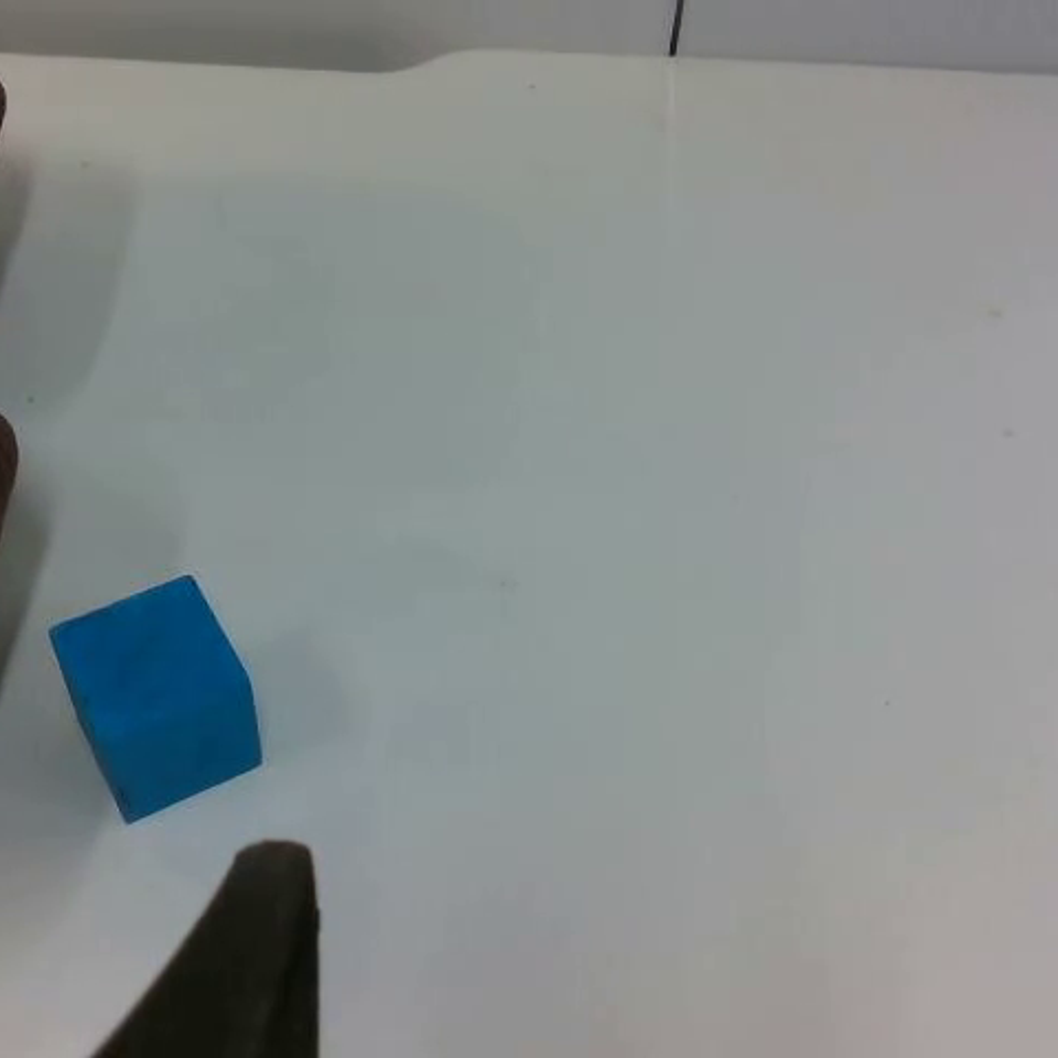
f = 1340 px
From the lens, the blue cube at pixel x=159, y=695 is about 40.6 centimeters away.
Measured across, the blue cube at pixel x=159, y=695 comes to 5.2 centimeters.
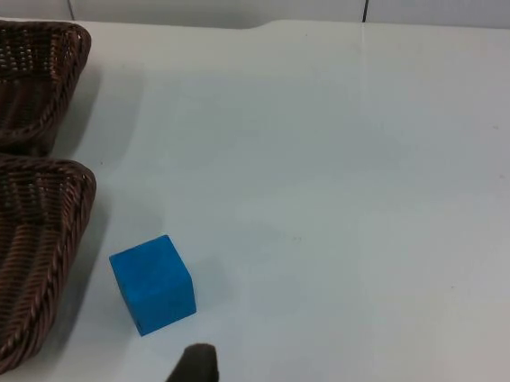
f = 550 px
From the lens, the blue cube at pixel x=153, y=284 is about 40.6 centimeters away.
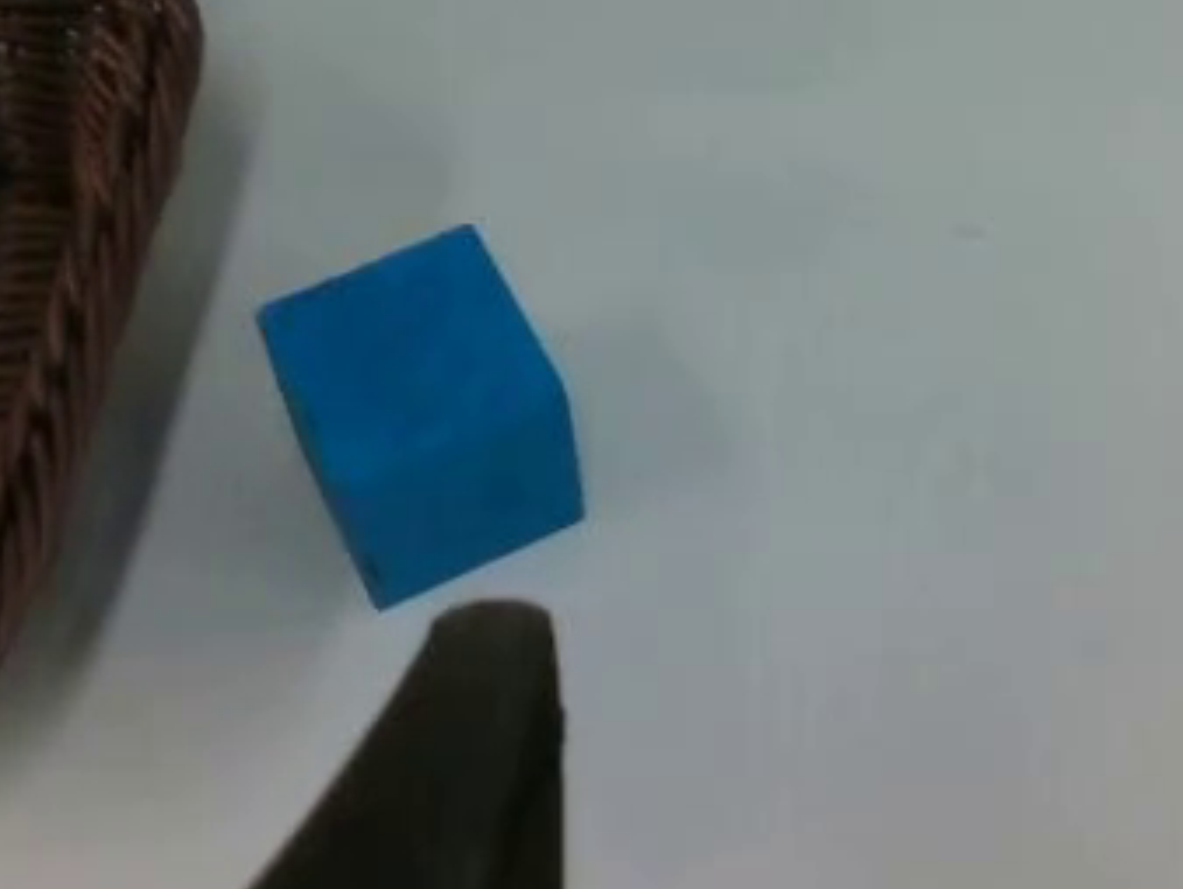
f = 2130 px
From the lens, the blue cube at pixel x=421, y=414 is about 41.6 centimeters away.
